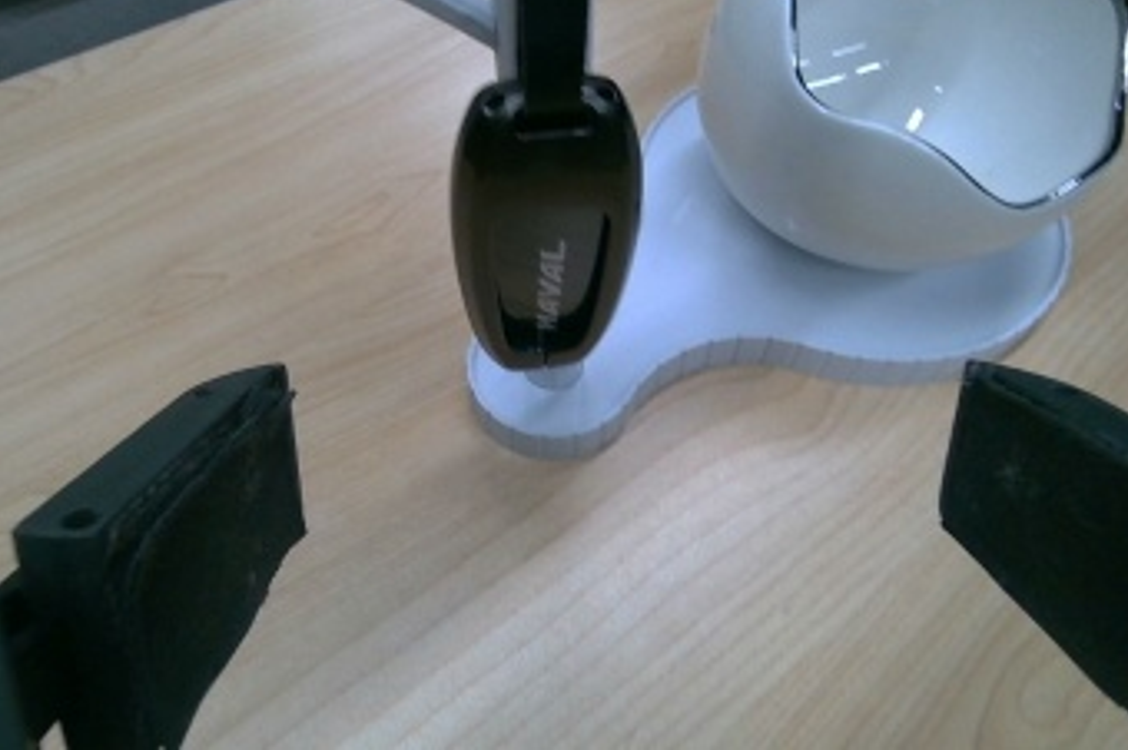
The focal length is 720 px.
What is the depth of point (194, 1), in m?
1.478
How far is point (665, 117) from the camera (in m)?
0.314
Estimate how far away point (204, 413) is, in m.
0.079
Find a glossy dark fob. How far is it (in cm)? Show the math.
Pixel: (545, 217)
Edge pixels: (456, 162), (638, 162)
Size in pixels = 638 − 456 = 182 px
Physical size ≈ 3.6 cm
Depth = focal length × physical size ÷ size in pixels = 720 × 3.6 ÷ 182 = 14.2 cm
